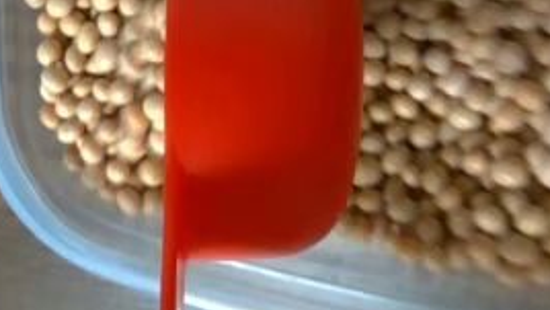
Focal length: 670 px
Please tell me the depth of the red scoop located at (259, 87) as seen from the camera. [mm] No need to be exact. If something is missing from the image, reply not visible. Answer: approximately 90 millimetres
